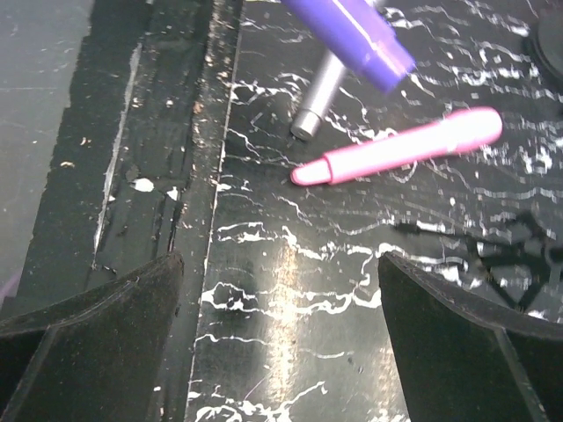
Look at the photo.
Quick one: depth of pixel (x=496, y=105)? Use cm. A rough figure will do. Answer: Around 42 centimetres.
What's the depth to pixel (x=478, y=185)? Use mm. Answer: Around 393 millimetres.
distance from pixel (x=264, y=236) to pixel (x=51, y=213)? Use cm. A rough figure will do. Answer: About 19 centimetres apart.
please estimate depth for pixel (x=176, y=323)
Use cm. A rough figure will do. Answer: Around 31 centimetres.
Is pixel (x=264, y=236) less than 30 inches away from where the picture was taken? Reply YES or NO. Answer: YES
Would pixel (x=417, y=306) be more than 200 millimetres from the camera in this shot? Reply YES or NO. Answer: NO
